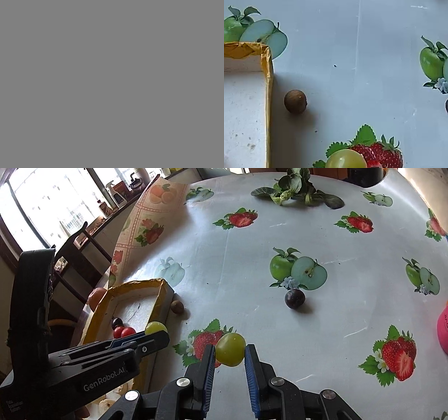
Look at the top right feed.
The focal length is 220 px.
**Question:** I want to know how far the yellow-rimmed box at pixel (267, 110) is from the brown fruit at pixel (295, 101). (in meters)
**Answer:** 0.037

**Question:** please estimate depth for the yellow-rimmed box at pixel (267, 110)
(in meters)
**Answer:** 0.161

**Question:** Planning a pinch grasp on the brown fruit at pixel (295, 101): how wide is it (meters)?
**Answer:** 0.021

